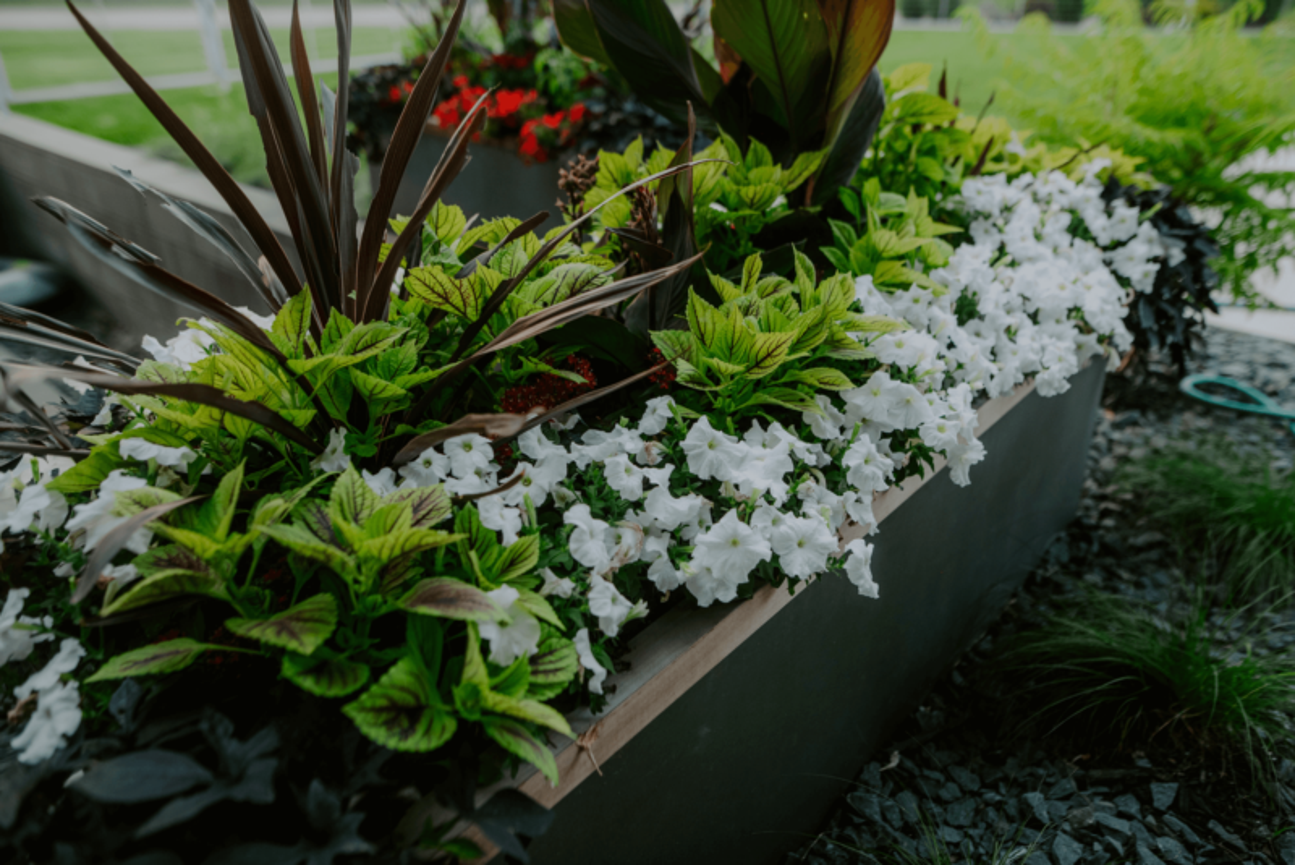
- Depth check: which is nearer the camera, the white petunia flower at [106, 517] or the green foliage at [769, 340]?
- Going with the white petunia flower.
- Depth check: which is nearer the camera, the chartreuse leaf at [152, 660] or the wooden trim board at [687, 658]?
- Going with the chartreuse leaf.
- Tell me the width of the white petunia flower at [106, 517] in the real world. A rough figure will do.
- Around 6cm across.
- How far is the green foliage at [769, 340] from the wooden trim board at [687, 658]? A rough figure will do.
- Just about 31cm.
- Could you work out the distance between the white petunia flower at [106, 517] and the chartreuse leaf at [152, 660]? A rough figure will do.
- Around 12cm, point to point.
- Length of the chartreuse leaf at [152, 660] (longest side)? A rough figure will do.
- That's around 10cm.
